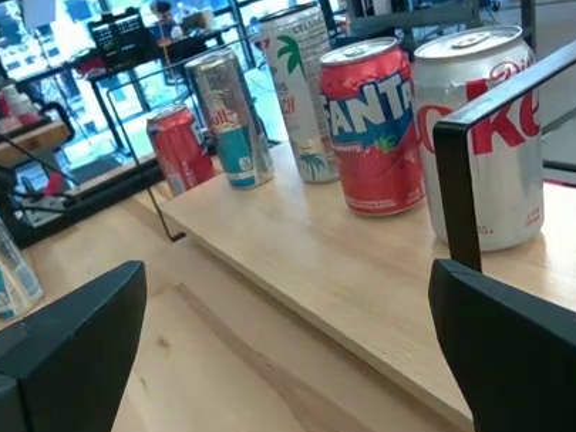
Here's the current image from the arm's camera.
**How far does the point at (x=420, y=385) lie from the point of view of this shot? Roughly is fine.**
about 0.23 m

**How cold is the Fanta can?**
I can't tell its temperature from a photo.

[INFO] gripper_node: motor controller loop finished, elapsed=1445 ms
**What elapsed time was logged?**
The logged elapsed time was 1445 ms.

**How far off is the shelf @ (x=370, y=280) from whoever took this picture? Roughly is fine.**
about 0.31 m

**Give me the range from the camera to the point at (x=279, y=292). Roughly is fine.**
about 0.33 m

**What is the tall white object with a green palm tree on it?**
A tall drink can

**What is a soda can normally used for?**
It is used to hold a fizzy drink and keep it sealed until someone drinks it.

